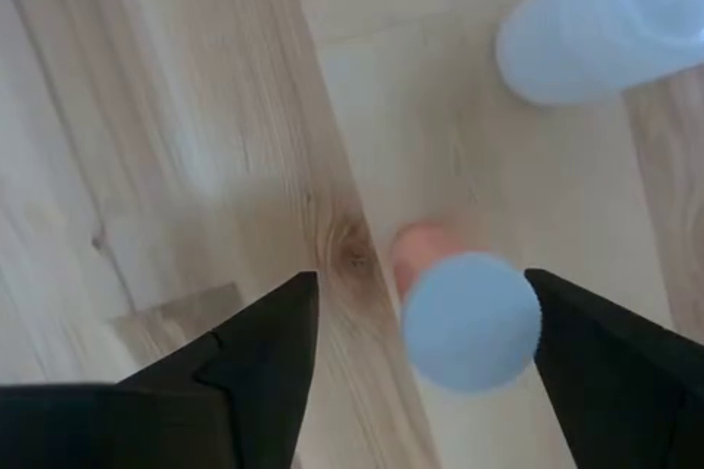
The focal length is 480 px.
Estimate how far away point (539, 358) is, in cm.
9.7
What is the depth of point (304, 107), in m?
0.144
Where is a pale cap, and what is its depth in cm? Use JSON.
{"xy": [473, 318], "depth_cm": 8.8}
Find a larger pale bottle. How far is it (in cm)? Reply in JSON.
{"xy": [624, 8], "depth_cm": 8.9}
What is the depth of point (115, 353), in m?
0.148
